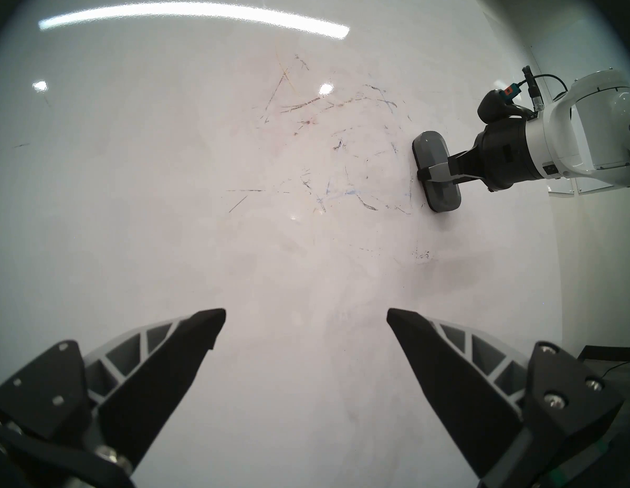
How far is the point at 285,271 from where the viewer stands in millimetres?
279

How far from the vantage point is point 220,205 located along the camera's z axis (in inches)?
10.16

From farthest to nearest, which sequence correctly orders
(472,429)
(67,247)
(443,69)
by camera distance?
(443,69), (67,247), (472,429)

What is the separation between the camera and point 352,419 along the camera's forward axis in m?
0.288

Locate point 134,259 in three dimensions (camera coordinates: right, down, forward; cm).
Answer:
(-16.8, 1.5, 21.8)

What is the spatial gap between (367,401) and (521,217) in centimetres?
49.8

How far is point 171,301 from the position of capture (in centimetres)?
22.8

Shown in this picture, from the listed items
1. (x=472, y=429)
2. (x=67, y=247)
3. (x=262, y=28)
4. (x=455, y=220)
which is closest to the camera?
(x=472, y=429)

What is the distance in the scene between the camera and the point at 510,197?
0.493 metres

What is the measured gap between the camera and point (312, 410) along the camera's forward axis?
0.886ft

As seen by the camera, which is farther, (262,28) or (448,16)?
(448,16)

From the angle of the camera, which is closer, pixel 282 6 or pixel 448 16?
pixel 282 6

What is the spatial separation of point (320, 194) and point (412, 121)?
0.215m

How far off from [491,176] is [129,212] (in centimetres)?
39.7

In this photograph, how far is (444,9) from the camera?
0.502 m

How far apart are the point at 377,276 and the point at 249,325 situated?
0.171 meters

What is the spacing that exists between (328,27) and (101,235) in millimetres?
410

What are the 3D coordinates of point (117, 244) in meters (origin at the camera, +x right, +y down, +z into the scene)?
(-0.182, 0.001, 0.214)

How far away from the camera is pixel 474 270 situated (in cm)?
41.3

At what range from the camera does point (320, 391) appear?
0.277m

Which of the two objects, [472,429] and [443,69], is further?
[443,69]

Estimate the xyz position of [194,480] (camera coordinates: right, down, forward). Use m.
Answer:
(-0.121, 0.240, 0.207)

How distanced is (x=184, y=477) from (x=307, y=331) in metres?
0.199
